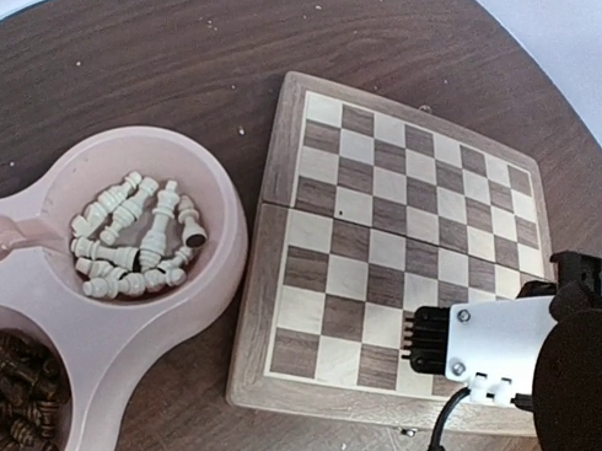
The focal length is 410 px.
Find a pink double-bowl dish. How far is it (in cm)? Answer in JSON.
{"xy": [16, 279], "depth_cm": 22.7}
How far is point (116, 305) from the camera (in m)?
0.236
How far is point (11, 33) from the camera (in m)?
0.341
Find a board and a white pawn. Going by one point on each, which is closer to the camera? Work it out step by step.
Board: at (396, 211), depth ~ 31.2 cm
White pawn: at (152, 243), depth ~ 27.4 cm
Depths: 27.4 < 31.2
Closer to the camera: white pawn
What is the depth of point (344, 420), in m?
0.263
